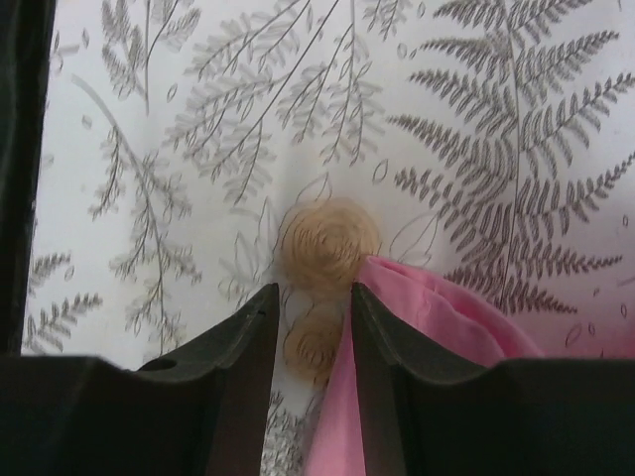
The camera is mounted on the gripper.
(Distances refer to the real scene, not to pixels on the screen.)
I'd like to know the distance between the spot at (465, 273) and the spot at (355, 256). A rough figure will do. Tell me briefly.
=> Roughly 4 centimetres in a straight line.
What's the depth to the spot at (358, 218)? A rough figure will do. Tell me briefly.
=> It's 15 centimetres away.
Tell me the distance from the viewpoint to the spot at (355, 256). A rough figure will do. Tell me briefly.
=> Close to 15 centimetres.
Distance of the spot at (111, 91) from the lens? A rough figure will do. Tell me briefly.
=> Roughly 14 centimetres from the viewpoint.
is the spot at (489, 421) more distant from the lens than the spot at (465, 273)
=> nope
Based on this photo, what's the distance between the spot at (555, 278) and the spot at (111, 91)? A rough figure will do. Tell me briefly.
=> About 19 centimetres apart.
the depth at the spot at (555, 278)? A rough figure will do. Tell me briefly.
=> It's 16 centimetres away.
